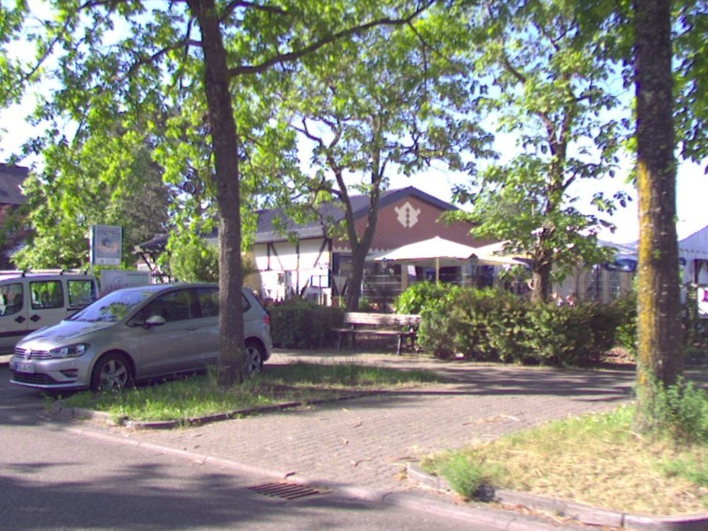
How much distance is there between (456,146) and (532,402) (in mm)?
11326

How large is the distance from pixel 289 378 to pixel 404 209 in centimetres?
1555

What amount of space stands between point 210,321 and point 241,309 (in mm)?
1683

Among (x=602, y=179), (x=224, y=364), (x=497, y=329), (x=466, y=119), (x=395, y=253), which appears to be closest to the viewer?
(x=224, y=364)

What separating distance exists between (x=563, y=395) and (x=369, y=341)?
811 centimetres

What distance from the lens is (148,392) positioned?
10.1 meters

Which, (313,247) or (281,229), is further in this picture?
(313,247)

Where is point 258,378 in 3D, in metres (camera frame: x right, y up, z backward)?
(-1.35, -1.55, -10.79)

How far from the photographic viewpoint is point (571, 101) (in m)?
16.1

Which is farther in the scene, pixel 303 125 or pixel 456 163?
pixel 456 163

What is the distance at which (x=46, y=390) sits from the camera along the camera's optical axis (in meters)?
10.0

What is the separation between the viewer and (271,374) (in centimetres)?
1241

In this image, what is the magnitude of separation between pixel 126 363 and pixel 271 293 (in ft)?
47.6

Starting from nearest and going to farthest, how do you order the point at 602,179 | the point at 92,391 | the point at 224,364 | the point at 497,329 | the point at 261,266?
the point at 92,391, the point at 224,364, the point at 497,329, the point at 602,179, the point at 261,266

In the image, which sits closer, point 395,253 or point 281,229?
point 281,229

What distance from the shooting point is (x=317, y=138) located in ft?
58.6

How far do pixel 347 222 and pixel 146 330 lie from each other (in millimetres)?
11189

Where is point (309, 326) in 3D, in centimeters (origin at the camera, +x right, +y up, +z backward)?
(-100, -129, -1677)

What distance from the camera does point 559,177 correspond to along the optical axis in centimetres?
1473

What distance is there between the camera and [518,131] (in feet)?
48.6

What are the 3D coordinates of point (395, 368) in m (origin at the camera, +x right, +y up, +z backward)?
(0.73, -1.78, -13.84)

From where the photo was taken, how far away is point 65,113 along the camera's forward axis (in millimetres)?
11454

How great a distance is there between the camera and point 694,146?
15.1 m
